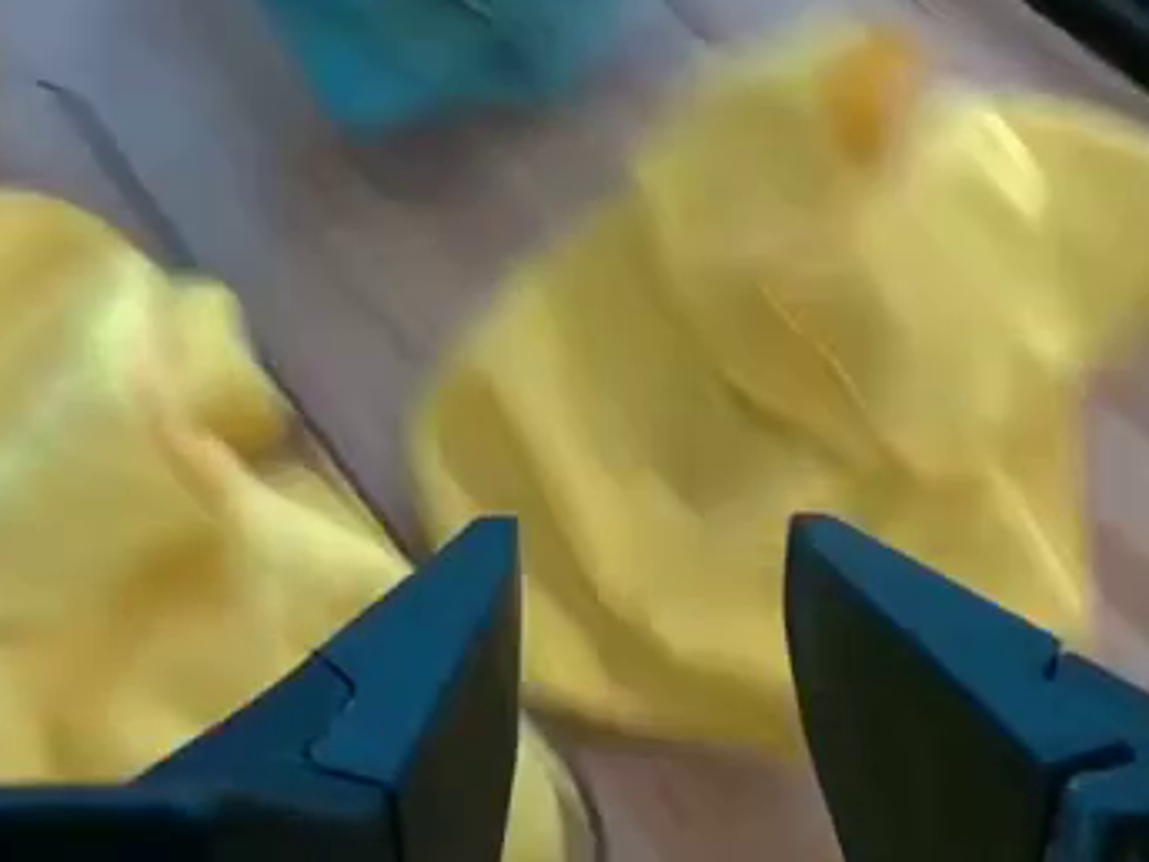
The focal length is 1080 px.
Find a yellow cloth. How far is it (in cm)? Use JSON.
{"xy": [816, 329], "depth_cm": 28.7}
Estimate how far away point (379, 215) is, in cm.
37.1
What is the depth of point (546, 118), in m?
0.382
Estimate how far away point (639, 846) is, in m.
0.276
